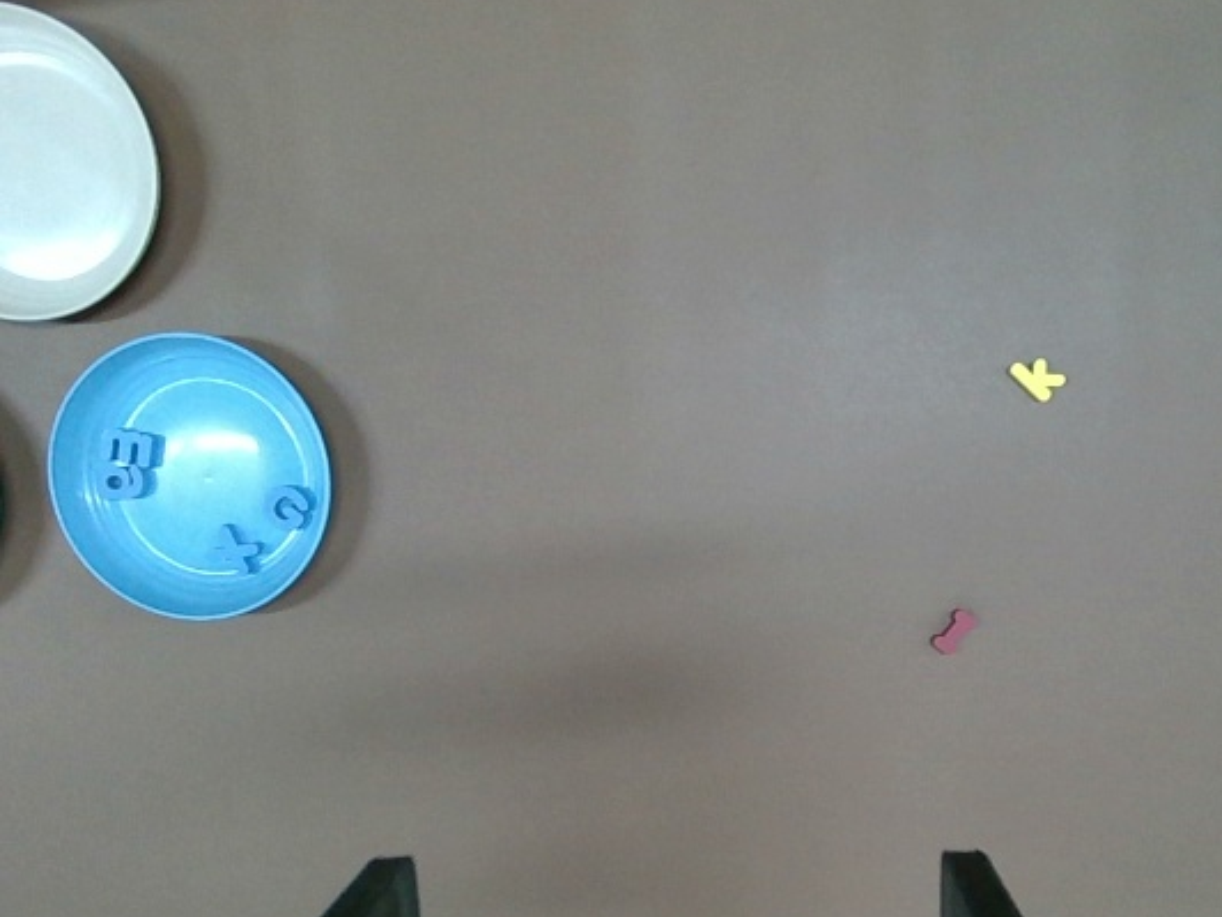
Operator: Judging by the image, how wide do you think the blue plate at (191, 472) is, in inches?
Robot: About 7.9 inches
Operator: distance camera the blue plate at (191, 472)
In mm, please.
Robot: About 632 millimeters
